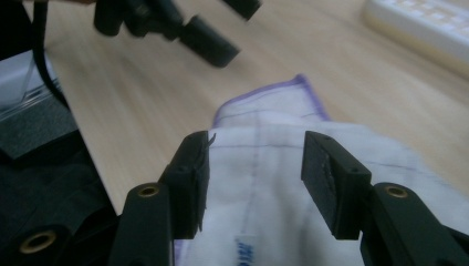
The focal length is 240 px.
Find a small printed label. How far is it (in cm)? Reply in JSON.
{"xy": [245, 241], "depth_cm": 14.2}
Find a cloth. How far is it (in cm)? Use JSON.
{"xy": [266, 229], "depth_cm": 14.2}
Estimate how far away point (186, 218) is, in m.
0.07
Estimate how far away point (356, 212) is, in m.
0.07
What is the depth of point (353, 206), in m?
0.07
